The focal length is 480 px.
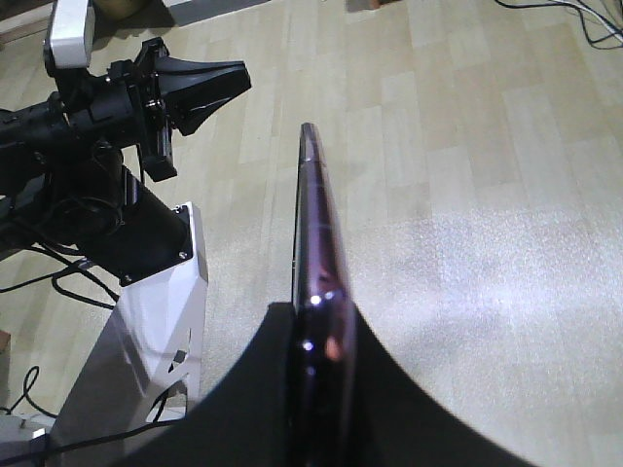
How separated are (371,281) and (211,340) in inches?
18.02

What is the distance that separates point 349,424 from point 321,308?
30 millimetres

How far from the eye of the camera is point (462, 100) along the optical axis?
5.009 ft

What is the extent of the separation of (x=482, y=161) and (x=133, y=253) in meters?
1.10

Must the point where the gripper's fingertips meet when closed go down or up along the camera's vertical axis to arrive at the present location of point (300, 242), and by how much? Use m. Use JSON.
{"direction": "up", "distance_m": 0.024}

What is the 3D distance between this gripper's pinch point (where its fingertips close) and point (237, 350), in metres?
1.21

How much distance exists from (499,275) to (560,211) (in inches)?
9.20

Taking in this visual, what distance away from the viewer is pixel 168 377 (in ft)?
1.79

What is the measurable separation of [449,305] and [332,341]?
3.750ft

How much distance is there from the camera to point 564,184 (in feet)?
4.15

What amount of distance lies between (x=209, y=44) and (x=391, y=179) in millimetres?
1232

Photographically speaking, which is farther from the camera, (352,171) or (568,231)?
(352,171)

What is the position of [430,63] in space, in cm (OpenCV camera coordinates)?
(40.2, -52.5, 166.5)

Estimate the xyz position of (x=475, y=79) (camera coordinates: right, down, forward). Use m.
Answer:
(0.521, -0.443, 1.565)

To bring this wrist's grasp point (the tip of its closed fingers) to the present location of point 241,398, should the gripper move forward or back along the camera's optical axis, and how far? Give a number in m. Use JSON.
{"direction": "back", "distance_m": 0.044}

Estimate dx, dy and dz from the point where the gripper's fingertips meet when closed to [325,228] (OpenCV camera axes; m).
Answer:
(0.003, -0.028, -0.015)

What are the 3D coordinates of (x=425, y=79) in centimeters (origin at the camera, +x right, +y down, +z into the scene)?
(37.8, -46.2, 162.8)

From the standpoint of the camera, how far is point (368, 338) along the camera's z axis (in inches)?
3.88

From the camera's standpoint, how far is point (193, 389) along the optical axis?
1.901 ft

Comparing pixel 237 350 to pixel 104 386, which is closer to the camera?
pixel 104 386

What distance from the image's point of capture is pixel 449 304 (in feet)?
3.86

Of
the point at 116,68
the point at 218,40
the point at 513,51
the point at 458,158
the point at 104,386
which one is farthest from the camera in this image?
the point at 218,40

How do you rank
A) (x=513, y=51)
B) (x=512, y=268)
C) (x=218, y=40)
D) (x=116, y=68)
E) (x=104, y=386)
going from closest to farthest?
1. (x=116, y=68)
2. (x=104, y=386)
3. (x=512, y=268)
4. (x=513, y=51)
5. (x=218, y=40)

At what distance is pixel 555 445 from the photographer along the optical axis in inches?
37.66

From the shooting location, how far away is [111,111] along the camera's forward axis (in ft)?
1.27

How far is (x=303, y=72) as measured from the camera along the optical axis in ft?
6.10

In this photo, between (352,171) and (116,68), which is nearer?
(116,68)
